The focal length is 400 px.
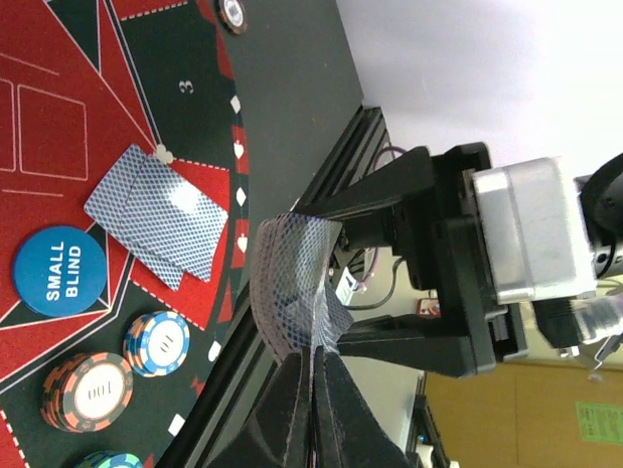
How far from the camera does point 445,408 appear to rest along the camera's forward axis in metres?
2.958

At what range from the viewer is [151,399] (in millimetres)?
255

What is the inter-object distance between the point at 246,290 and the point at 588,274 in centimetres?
29.6

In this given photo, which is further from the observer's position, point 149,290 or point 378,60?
point 378,60

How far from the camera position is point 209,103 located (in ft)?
1.068

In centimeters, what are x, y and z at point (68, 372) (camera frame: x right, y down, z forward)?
(-12.3, 7.0, 19.8)

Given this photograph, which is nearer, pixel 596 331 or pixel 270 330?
pixel 596 331

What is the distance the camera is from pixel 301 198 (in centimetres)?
45.6

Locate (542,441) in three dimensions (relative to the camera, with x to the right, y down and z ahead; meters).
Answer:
(1.549, 1.388, 2.613)

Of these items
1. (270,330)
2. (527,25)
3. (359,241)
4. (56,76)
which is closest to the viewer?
(270,330)

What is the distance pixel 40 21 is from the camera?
0.695 feet

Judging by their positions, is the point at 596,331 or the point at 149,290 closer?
the point at 596,331

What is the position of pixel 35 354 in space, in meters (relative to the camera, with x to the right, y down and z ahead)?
(-0.140, 0.061, 0.197)

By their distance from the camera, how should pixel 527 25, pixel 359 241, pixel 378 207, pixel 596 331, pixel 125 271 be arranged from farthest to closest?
pixel 527 25, pixel 359 241, pixel 125 271, pixel 378 207, pixel 596 331

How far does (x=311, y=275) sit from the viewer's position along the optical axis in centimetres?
15.7

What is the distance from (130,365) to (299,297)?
15.0 centimetres

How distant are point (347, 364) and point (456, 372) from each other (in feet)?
1.211

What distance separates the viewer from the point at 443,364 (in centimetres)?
17.3

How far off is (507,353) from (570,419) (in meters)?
3.156

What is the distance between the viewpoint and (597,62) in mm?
557

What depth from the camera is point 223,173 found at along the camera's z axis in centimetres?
33.4

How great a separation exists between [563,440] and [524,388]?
0.361 m

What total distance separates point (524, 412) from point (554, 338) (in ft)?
10.503
